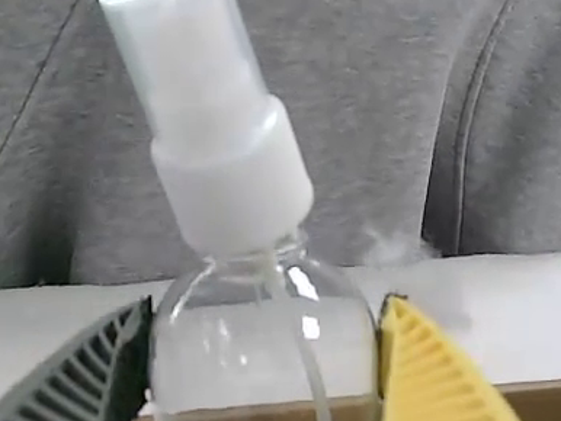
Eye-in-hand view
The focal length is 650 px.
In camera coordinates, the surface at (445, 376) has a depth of 10 cm.
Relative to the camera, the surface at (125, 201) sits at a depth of 33 cm.
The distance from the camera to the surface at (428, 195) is 41 cm.
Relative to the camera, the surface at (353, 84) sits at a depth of 34 cm.
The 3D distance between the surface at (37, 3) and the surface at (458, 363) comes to 25 cm.
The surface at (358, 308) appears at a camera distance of 12 cm.
